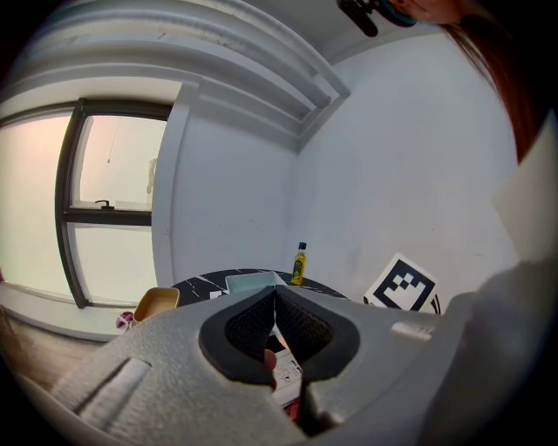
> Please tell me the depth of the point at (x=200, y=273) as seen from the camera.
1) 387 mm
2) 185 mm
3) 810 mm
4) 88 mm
3
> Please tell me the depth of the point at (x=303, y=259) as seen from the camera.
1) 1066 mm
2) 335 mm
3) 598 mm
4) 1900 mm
3
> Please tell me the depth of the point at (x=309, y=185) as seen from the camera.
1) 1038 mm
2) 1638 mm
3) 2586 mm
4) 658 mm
1
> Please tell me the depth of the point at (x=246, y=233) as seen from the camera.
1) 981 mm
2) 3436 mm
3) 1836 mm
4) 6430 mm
1
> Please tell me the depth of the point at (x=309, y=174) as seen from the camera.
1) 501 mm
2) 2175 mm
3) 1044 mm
3
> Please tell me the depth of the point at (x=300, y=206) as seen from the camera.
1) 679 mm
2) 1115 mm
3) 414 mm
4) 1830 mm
2
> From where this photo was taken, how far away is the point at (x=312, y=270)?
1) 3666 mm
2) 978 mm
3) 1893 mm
2
